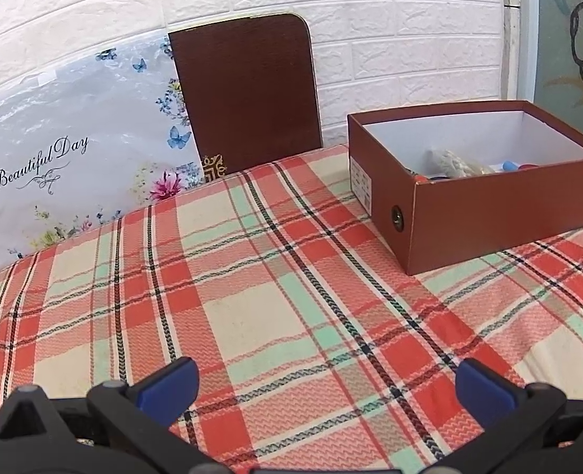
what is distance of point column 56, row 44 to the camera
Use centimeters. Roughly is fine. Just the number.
40
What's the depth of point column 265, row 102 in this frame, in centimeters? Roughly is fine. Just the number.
54
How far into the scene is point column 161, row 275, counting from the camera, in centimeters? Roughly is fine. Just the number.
39
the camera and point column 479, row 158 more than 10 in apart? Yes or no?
Yes.
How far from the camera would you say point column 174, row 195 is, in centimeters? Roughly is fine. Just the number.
54
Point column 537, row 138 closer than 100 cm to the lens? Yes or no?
Yes.
